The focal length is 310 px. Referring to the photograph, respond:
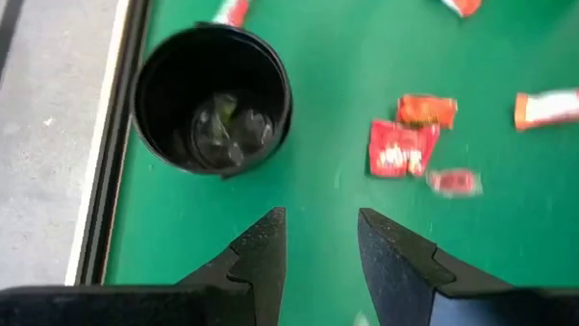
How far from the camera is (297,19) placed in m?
0.426

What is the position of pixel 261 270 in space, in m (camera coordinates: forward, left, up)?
(0.064, 0.006, -0.022)

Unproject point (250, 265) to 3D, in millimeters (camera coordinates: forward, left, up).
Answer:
(65, 8, -21)

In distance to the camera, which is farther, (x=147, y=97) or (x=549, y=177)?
(x=549, y=177)

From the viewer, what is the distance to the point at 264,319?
69 millimetres

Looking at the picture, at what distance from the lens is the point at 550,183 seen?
37.4 centimetres

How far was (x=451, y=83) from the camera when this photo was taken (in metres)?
0.402

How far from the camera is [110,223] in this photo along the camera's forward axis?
1.240 feet

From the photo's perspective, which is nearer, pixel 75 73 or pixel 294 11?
pixel 294 11

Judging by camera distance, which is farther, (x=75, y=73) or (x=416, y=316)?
(x=75, y=73)

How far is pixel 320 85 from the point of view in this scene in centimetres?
40.7

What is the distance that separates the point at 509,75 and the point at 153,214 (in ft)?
1.607

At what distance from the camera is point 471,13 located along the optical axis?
0.420 m

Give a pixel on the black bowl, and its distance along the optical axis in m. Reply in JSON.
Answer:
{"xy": [213, 96], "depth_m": 0.390}

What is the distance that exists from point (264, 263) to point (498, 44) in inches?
19.01

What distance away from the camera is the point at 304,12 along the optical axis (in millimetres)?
427

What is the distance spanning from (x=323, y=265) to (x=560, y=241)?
28.4cm

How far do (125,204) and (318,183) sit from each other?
23.9 cm
